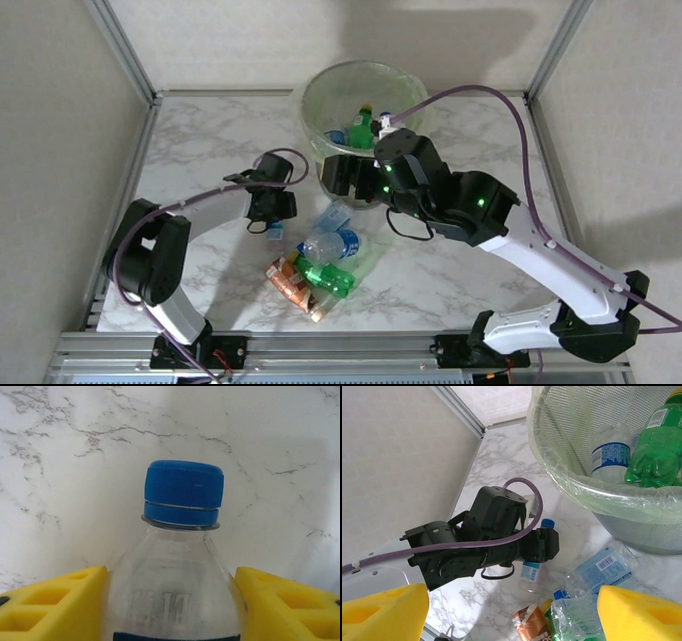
[request] to get to the pale green bag at (576, 487), which way does the gripper go and how far on each axis
Measure in cm. Roughly is fine. Use signs: + is right and down and forward.
[reply] (6, -1, 12)
[request] From the camera's perspective on the wrist, up or down to point at the green plastic bottle at (653, 449)?
[reply] up
[request] Where do I need to move, side to side and up and down, to be pointing at the blue label at (610, 452) in cm? Roughly is fine. Count right and down as positive.
[reply] (15, -3)
[request] For alignment with the green plastic bottle at (653, 449), would you move the gripper left or right?
[reply] right
[request] How far in front of the tool tip does the blue label at (610, 452) sit along the gripper's axis, ignoring sideways offset in cm? Roughly is fine.
[reply] 26
